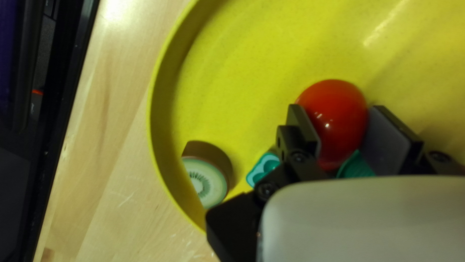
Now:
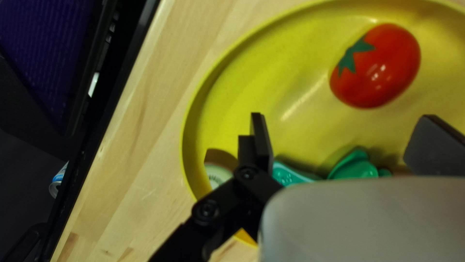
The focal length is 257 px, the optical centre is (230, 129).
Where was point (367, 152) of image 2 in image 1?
hidden
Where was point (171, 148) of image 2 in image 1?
[146, 143]
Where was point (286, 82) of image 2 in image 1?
[277, 49]
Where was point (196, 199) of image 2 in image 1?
[178, 206]
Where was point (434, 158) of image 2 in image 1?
on the gripper
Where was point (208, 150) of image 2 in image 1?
[188, 142]
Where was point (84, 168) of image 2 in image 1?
[49, 171]
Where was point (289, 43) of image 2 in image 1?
out of view
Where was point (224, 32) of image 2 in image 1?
out of view
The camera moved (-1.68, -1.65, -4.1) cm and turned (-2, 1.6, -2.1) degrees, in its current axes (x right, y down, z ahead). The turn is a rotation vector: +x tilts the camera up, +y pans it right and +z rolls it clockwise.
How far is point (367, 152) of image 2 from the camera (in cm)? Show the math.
In image 1: hidden, so can't triangulate
Estimated depth ~ 22.1 cm
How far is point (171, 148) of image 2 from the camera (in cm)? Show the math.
In image 1: (146, 143)
Lens distortion: small
With the camera's turn undone = (146, 143) rotated by (2, -1.6, 2.1) degrees = (138, 131)
Parallax in x = 138 - 171 = -33 px
Pixels from centre = 138 - 230 = -92 px
Depth = (focal length * move right - pixels from centre * move ahead) / parallax = (257 * (-1.68) - (-92) * (-4.1)) / (-33) = (-431.76 - 377.2) / (-33) = -808.96 / (-33) = 24.5 cm
